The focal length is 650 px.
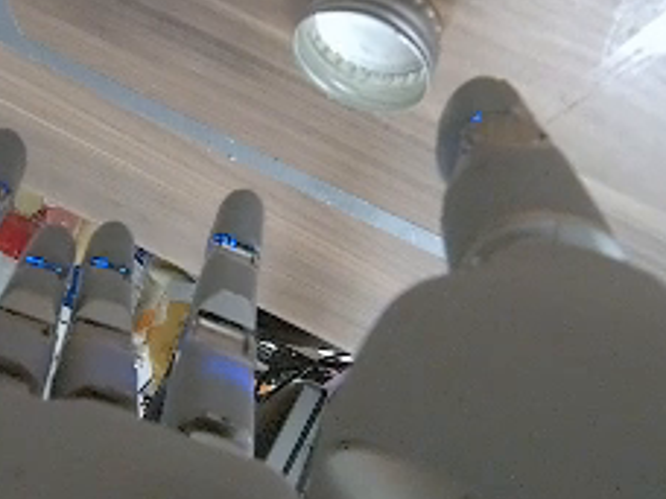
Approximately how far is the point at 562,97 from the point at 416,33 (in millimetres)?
47

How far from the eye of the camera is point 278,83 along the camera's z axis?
22.9cm

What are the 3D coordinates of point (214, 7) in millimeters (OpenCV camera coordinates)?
(-39, -71, 203)

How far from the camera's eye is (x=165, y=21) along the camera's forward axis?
220 mm

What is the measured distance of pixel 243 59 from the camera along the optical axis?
223 millimetres

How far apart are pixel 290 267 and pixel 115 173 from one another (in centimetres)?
12.0

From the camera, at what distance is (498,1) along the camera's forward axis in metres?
0.164

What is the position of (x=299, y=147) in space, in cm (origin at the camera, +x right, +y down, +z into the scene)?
(-1.6, -3.8, 26.2)

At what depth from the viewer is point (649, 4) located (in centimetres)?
15.1

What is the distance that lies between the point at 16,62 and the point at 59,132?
6.2 centimetres

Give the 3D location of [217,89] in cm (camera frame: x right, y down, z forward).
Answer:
(-4.6, -5.8, 24.7)

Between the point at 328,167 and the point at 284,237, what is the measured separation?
99 millimetres

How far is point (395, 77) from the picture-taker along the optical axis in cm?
18.3

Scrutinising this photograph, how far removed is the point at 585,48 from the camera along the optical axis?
16.8 cm

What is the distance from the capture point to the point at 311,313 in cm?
47.7

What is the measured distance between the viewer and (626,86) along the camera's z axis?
6.86 inches
